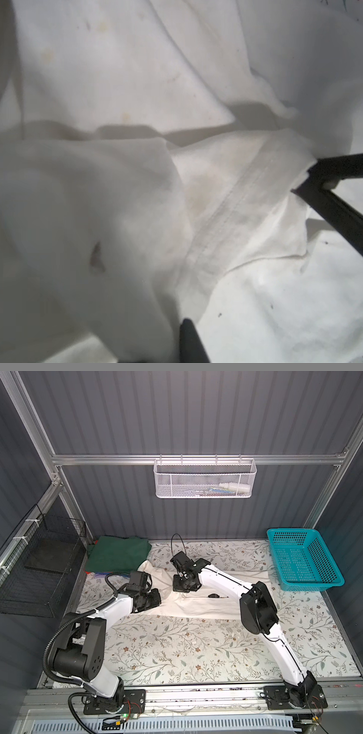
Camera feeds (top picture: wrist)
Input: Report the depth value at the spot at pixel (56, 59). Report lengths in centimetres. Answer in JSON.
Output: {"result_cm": 9.0}
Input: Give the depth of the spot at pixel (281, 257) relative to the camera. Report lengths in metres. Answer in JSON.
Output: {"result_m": 0.156}
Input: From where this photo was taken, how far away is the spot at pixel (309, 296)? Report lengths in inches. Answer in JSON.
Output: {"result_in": 7.7}
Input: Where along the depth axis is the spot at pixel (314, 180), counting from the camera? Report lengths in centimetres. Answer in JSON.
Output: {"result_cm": 13.7}
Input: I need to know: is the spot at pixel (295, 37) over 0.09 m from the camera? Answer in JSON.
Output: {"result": true}
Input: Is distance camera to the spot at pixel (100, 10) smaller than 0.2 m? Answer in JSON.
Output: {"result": true}
